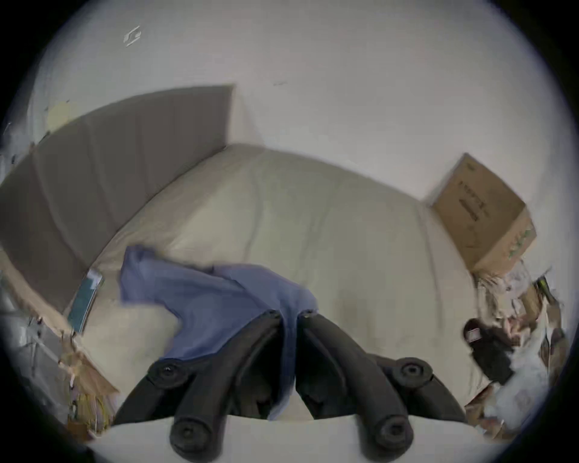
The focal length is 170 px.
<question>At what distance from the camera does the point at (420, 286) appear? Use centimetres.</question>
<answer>approximately 43.2 centimetres</answer>
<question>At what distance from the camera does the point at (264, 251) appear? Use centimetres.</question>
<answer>approximately 41.8 centimetres</answer>
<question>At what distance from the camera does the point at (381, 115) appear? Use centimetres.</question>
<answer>approximately 70.4 centimetres</answer>
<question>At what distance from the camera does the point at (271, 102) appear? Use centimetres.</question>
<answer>approximately 76.7 centimetres</answer>
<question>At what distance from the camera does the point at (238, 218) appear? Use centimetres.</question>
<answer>approximately 48.0 centimetres</answer>
